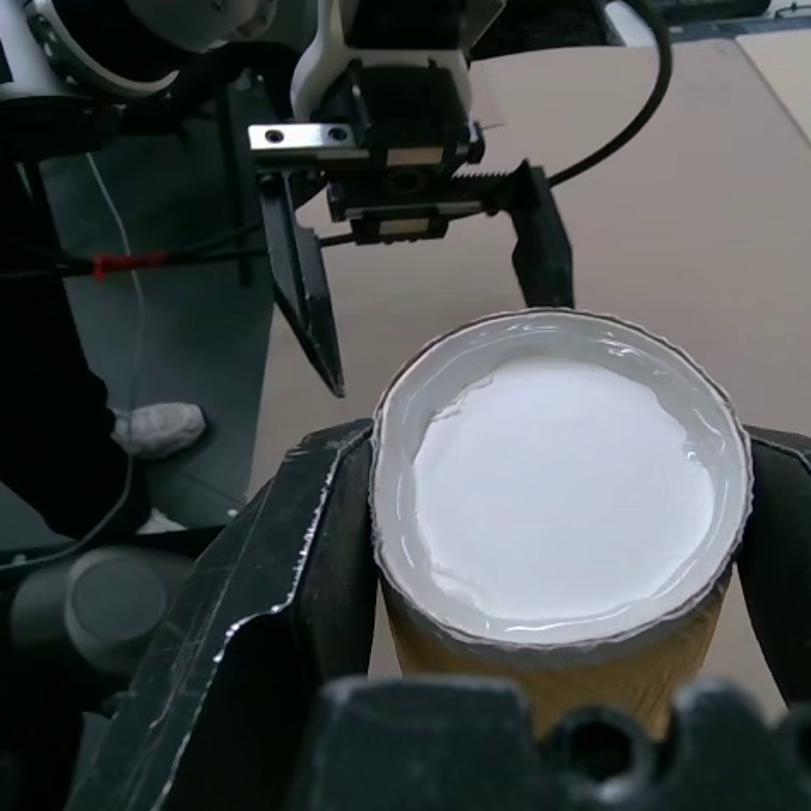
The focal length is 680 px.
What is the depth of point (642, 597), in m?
0.08
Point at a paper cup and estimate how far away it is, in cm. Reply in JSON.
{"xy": [563, 471], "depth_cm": 9.4}
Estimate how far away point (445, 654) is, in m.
0.08
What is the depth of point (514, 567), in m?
0.08
